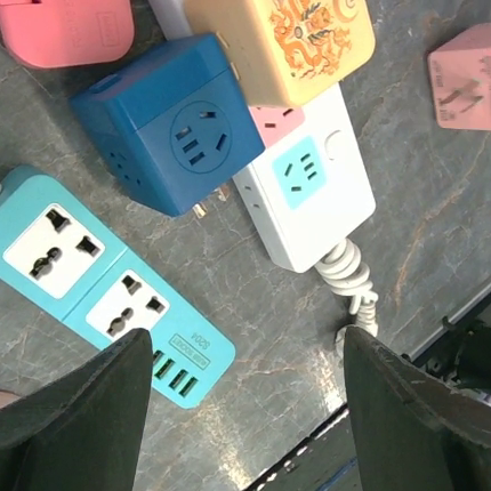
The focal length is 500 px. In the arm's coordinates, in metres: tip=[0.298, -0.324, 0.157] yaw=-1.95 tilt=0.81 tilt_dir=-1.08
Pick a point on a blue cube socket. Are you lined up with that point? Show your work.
Blue cube socket: at (164, 117)
Spot straight below the gripper: (114, 256)
Offset right in the picture ≈ 0.017 m
Offset up in the picture ≈ 0.064 m
Picture right, in the arm's axes = (cos(yaw), sin(yaw)) = (cos(-1.95), sin(-1.95)) = (-0.370, -0.929)
Picture up, in the arm's axes = (-sin(yaw), cos(yaw)) = (0.929, -0.370)
Move = offset right × picture right + offset up × picture up = 0.017 × (-0.370, -0.929) + 0.064 × (0.929, -0.370) = (0.053, -0.039) m
Goal = tip + move = (0.298, -0.324) + (0.053, -0.039) = (0.351, -0.363) m
Length of the move = √(0.053² + (-0.039)²) = 0.066 m
Lined up (within 0.02 m)? 0.066 ≥ 0.02, so no
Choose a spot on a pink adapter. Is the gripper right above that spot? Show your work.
Pink adapter: at (61, 33)
Spot straight below the gripper: (114, 256)
Offset right in the picture ≈ -0.012 m
Offset up in the picture ≈ 0.100 m
Picture right, in the arm's axes = (cos(yaw), sin(yaw)) = (cos(-1.95), sin(-1.95)) = (-0.370, -0.929)
Picture up, in the arm's axes = (-sin(yaw), cos(yaw)) = (0.929, -0.370)
Move = offset right × picture right + offset up × picture up = -0.012 × (-0.370, -0.929) + 0.100 × (0.929, -0.370) = (0.097, -0.026) m
Goal = tip + move = (0.298, -0.324) + (0.097, -0.026) = (0.395, -0.350) m
Length of the move = √(0.097² + (-0.026)²) = 0.100 m
Lined up (within 0.02 m)? 0.100 ≥ 0.02, so no
